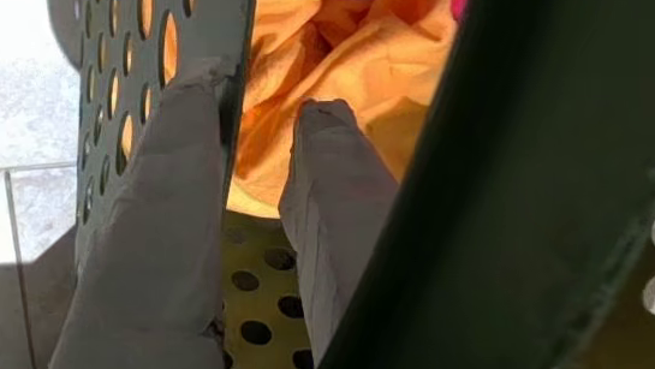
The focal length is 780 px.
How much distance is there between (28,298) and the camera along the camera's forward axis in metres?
0.511

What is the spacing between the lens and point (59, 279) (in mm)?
510

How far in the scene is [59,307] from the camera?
0.521 m

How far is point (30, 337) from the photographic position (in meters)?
0.528
